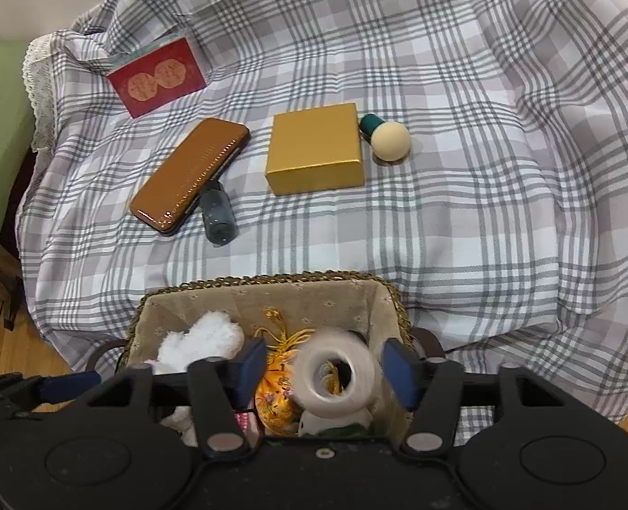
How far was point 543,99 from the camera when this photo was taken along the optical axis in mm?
250

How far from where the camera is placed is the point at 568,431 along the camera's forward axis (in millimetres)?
47

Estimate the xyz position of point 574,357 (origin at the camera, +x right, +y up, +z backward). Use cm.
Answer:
(24.1, -9.4, -23.7)

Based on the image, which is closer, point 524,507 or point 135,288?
point 524,507

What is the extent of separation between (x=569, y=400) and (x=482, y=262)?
0.202m

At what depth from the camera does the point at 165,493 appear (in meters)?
0.040

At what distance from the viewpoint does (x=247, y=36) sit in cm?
44.3

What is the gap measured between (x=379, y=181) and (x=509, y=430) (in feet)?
0.875

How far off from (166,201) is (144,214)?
3.0 centimetres

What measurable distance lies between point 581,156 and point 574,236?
71 millimetres

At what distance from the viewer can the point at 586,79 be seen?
0.197 metres

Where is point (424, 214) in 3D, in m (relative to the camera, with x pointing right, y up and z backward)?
(0.088, 0.033, -0.264)

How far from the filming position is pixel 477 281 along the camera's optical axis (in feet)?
0.796

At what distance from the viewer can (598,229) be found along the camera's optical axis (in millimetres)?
208

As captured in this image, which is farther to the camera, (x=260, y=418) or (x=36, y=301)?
(x=36, y=301)

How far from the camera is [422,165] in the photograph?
0.963 ft

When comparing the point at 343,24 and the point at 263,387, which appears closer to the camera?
the point at 263,387

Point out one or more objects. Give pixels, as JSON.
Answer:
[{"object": "smooth pale ring", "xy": [336, 376]}]
